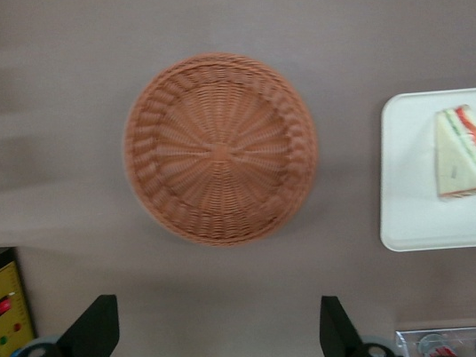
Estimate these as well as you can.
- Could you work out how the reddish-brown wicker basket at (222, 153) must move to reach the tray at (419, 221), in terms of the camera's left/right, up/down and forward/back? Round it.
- 13 inches to the right, then 4 inches down, then 1 inch forward
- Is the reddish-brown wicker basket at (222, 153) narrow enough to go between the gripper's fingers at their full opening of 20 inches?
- yes
